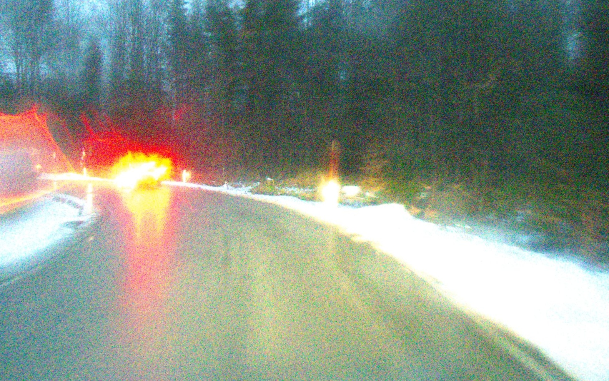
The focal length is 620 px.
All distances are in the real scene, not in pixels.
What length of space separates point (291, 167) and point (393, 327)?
5813 cm

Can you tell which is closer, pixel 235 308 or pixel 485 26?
pixel 235 308

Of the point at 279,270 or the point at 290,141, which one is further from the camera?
the point at 290,141

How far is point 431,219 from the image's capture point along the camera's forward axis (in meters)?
21.6

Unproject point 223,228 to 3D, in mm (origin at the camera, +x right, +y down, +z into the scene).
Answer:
(-1944, 874, 14864)

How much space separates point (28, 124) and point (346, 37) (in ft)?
155

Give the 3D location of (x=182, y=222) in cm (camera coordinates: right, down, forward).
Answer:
(-327, 81, 1662)

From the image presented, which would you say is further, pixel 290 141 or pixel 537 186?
pixel 290 141

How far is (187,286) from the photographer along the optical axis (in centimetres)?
781

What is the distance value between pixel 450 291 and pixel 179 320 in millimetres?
3431

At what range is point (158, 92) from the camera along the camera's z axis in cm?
7659

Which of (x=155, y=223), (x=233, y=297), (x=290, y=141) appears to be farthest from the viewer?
(x=290, y=141)

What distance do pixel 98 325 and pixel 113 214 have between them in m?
16.3

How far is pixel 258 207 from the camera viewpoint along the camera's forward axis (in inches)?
828

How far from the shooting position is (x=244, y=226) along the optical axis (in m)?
15.4

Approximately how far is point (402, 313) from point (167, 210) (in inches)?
646

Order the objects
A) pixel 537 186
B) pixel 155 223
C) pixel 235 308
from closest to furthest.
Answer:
pixel 235 308 → pixel 155 223 → pixel 537 186

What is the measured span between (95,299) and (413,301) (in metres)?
3.71

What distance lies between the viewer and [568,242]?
18992 mm

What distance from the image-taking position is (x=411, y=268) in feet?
30.8

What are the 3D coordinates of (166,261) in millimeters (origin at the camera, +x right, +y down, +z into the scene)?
(-2246, 1101, 10147)

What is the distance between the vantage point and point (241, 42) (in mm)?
50988

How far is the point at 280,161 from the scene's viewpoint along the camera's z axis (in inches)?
2499
